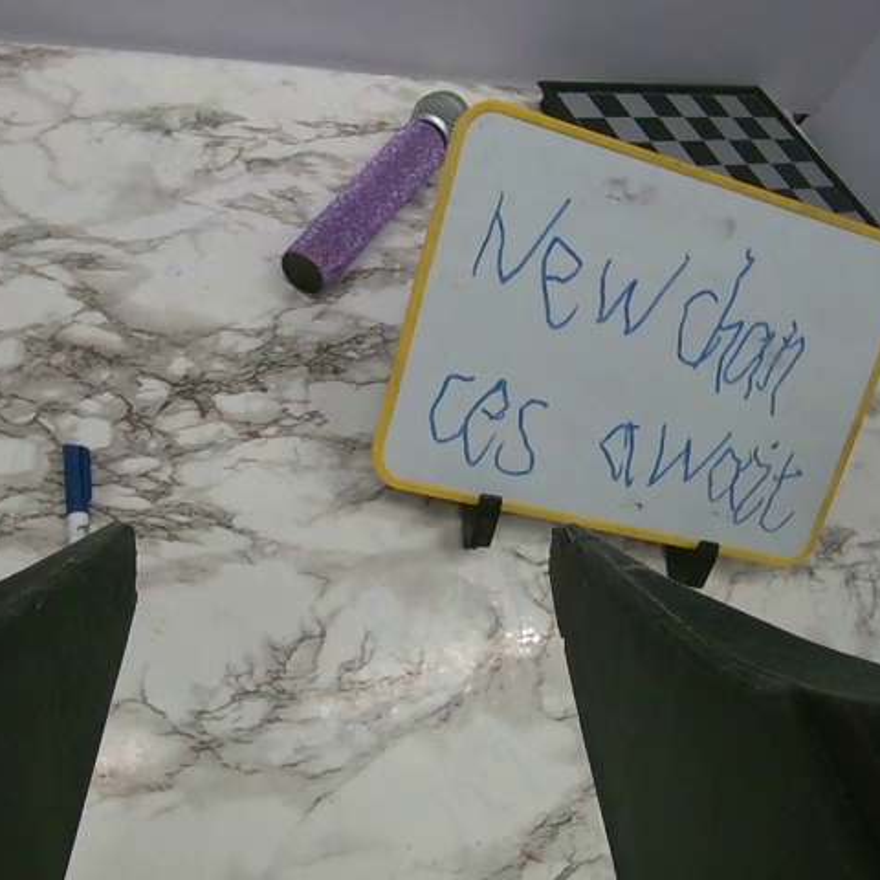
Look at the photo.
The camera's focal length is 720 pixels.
I need the actual distance from the blue marker at (76, 492) to the purple glitter microphone at (367, 206), not the on-screen one. In mm, please. Leave out the unit.
278
Would the purple glitter microphone make it through a 70 mm-wide passage? (yes/no)
Yes.
